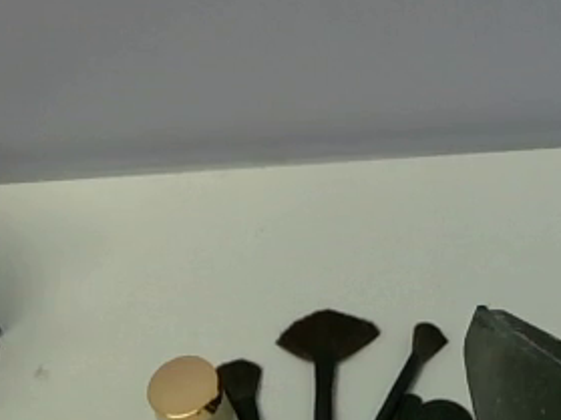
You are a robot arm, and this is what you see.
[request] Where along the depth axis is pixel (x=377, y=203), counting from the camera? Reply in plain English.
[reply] That's 76.0 centimeters.
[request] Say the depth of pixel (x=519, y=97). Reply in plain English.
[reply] Pixel (x=519, y=97) sits about 77.3 centimeters away.
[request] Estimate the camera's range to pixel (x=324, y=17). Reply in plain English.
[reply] It's about 73.4 centimeters away.
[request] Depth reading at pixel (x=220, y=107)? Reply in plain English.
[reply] 82.7 centimeters.
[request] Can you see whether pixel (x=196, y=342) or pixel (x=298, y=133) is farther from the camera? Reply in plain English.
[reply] pixel (x=298, y=133)
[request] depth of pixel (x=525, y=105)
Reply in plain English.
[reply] Somewhere near 77.8 centimeters.
